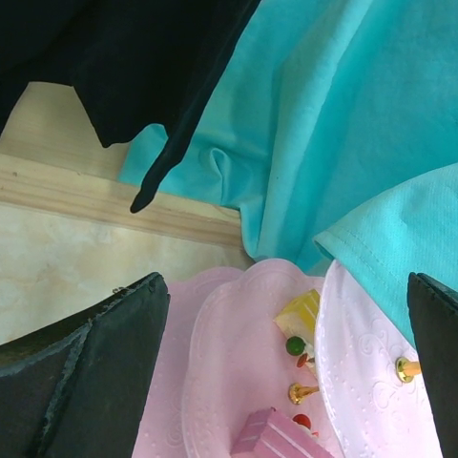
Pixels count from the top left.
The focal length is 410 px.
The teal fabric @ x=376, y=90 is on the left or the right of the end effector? Right for the teal fabric @ x=376, y=90.
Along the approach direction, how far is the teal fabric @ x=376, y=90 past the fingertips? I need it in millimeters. 203 mm along the approach axis.
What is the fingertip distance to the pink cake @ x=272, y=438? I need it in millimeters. roughly 147 mm
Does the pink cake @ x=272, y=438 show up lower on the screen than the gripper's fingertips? Yes.
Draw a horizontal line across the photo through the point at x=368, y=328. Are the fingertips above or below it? In the photo, the fingertips are above the point at x=368, y=328.
